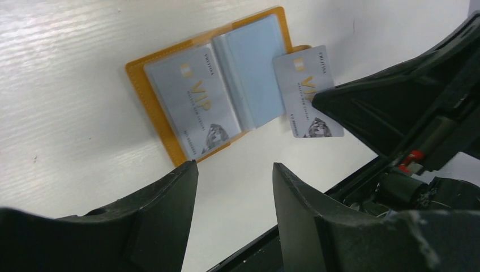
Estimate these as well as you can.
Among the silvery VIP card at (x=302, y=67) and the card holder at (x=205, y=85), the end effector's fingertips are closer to the card holder.
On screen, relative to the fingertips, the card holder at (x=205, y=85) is higher.
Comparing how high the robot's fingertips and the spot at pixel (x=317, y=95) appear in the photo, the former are lower.
